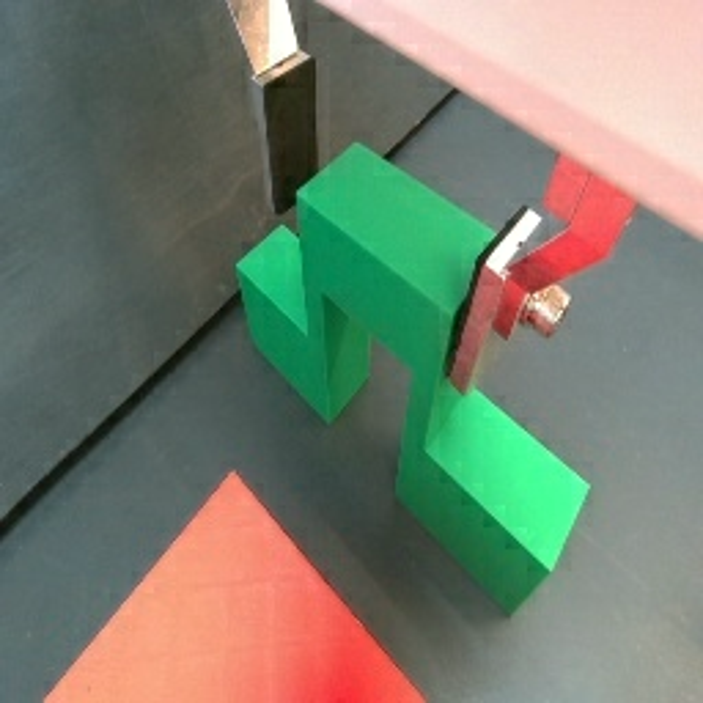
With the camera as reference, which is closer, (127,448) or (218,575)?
(218,575)

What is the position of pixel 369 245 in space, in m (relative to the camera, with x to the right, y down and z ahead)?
(0.008, -0.024, 0.128)

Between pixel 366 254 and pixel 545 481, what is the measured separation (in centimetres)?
8.8

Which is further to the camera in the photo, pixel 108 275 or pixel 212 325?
pixel 212 325

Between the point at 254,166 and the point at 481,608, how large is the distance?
8.20 inches

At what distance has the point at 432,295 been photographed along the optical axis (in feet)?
0.387

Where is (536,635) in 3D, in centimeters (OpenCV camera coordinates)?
(7.7, 8.3, 16.8)

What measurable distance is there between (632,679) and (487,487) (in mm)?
83

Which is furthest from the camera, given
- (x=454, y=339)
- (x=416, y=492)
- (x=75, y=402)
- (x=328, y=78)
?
(x=328, y=78)

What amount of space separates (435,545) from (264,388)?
0.336 ft

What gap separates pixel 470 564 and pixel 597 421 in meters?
0.092

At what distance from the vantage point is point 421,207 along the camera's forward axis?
135 millimetres

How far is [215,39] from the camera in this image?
0.782 ft

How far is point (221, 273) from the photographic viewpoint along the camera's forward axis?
23.9 cm

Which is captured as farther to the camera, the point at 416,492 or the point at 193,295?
the point at 193,295

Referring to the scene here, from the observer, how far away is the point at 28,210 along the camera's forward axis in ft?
0.627

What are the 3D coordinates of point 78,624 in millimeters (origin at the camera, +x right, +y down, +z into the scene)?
(-108, 83, 173)

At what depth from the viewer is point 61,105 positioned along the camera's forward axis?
199 millimetres

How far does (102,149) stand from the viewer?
0.682ft

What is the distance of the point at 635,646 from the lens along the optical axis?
16.6 cm

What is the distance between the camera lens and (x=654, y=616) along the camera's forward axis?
0.560 ft

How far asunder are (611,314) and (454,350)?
0.547 feet

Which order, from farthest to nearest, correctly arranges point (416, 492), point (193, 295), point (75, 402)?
1. point (193, 295)
2. point (75, 402)
3. point (416, 492)
